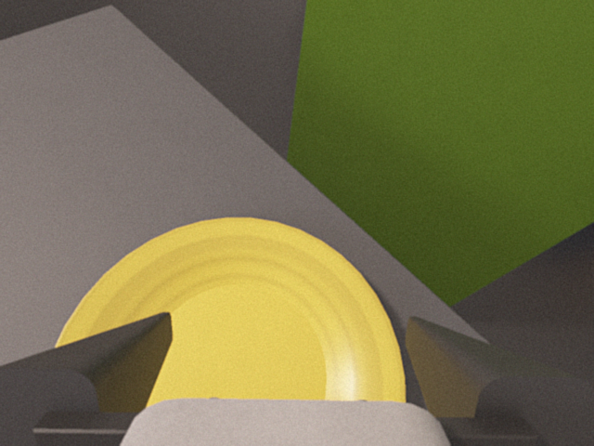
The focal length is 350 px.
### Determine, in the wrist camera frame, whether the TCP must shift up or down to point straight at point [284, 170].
up

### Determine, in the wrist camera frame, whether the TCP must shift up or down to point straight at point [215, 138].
up

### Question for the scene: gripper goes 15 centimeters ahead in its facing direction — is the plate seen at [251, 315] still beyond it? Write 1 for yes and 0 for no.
0

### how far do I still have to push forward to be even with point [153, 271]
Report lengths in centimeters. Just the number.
10.0

